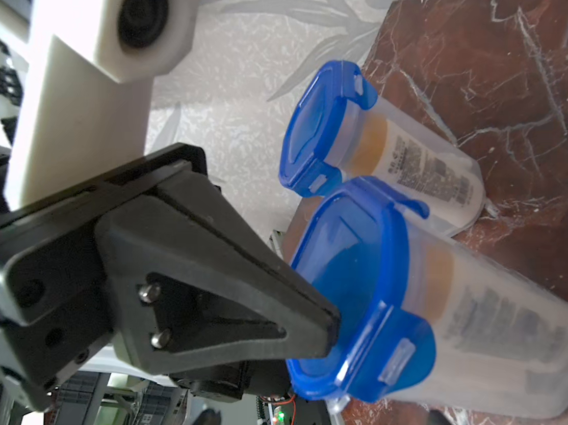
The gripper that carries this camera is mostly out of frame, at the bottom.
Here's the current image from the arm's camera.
- Wrist-cam up/down from the tool axis toward the blue clip lid seen at 340,86: up
- L/R of the blue clip lid seen at 340,86 w.r.t. gripper: right
- fingers to the blue clip lid seen at 340,86 forward along the gripper's pointing direction: 0.158m
